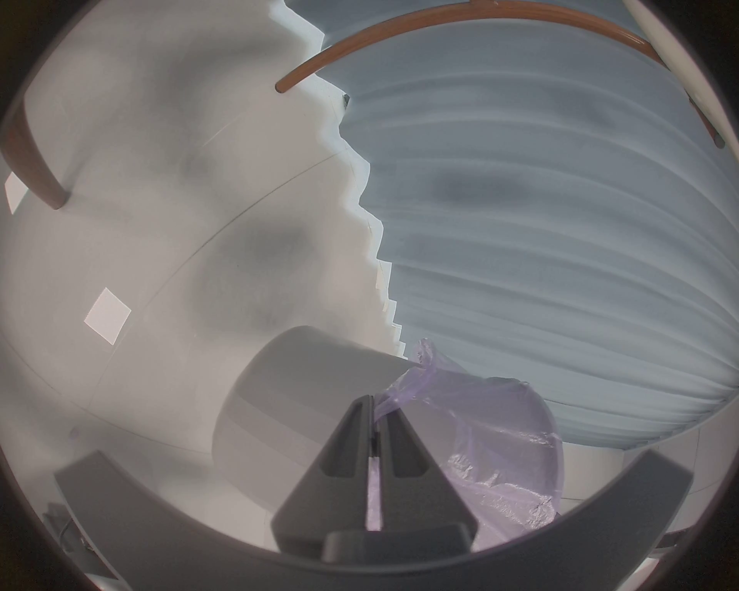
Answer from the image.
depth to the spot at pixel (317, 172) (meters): 0.405
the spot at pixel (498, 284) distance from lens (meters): 0.503
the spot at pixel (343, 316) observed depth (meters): 0.684
